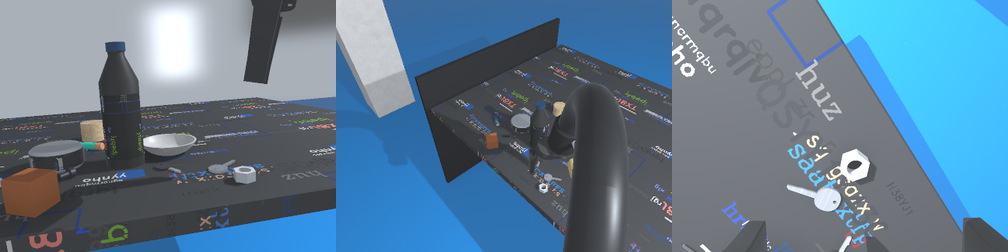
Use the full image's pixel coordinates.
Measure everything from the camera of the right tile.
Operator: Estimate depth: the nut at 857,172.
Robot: ~26.9 cm
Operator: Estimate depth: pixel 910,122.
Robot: ~91.5 cm
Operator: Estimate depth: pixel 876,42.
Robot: ~82.6 cm
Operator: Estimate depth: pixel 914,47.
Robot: ~83.8 cm
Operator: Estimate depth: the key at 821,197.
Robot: ~27.8 cm
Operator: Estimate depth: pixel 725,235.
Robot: ~28.9 cm
